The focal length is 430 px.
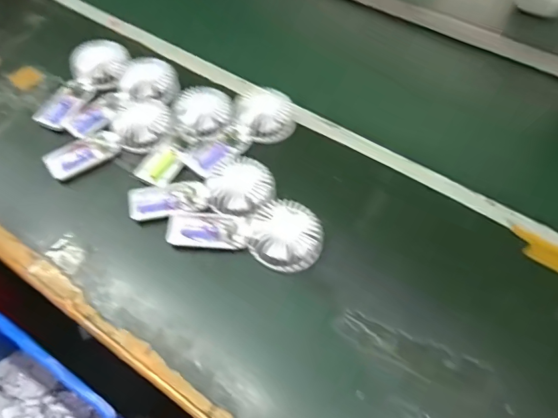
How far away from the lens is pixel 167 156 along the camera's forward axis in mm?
588

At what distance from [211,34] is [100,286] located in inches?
38.71

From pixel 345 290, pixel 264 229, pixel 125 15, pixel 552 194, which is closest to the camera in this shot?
pixel 264 229

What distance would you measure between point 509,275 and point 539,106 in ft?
1.429

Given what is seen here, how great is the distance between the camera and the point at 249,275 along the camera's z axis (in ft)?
1.705

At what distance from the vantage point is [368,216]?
67.9cm

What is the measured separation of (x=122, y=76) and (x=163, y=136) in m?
0.144

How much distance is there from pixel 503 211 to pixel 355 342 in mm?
282

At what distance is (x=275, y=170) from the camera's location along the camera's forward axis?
0.669m

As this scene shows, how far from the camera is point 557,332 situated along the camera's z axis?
52.7 centimetres

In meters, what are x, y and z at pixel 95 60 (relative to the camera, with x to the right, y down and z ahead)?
(-0.287, -0.234, 0.657)

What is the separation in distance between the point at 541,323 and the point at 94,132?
63.1 centimetres

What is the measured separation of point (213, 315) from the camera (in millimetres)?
507

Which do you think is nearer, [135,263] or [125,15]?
[135,263]

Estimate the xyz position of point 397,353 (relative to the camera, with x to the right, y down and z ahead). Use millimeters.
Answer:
(127, 157, 481)

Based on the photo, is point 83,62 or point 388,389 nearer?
point 388,389

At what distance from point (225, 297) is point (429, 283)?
0.995ft

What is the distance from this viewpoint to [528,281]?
0.565 m

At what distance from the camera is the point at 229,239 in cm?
53.1

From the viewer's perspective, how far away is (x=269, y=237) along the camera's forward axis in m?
0.508

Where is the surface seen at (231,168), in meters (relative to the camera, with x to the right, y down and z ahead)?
(-0.064, -0.055, 0.572)

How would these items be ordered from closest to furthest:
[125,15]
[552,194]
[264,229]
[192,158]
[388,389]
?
[388,389] < [264,229] < [192,158] < [552,194] < [125,15]

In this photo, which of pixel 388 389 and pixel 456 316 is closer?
pixel 388 389
